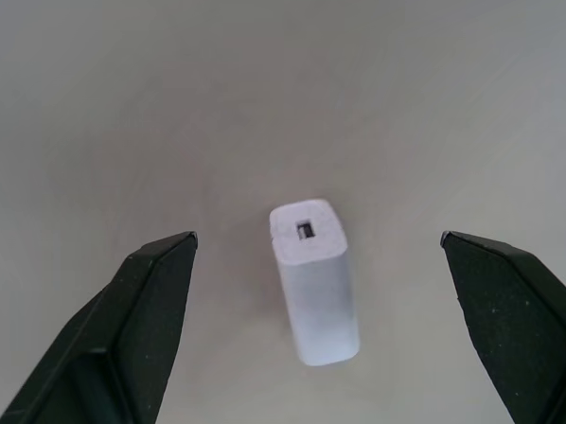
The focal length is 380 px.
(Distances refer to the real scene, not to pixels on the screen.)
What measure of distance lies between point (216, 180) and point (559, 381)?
0.096 metres

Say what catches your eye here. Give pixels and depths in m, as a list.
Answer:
- white charger [313,278]: 0.100 m

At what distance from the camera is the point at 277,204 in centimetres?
12.2

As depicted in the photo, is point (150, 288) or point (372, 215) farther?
point (372, 215)

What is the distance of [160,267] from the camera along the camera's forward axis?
0.075 metres

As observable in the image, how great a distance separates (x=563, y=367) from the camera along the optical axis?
60 mm

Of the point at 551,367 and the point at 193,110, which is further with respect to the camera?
the point at 193,110

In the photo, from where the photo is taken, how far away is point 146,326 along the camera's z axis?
6.8 centimetres

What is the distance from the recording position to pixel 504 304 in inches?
2.96

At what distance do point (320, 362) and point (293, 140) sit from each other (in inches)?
2.75

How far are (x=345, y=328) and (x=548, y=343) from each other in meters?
0.056

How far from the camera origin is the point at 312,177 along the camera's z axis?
4.77 inches

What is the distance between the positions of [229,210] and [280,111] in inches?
1.37

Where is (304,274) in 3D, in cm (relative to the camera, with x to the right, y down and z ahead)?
(0.6, 1.7, 9.9)

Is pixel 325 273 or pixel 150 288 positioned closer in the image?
pixel 150 288

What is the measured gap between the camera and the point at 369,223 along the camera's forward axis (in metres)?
0.128

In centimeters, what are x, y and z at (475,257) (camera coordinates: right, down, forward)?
(4.5, 1.1, 8.7)

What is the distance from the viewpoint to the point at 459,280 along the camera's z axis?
96mm
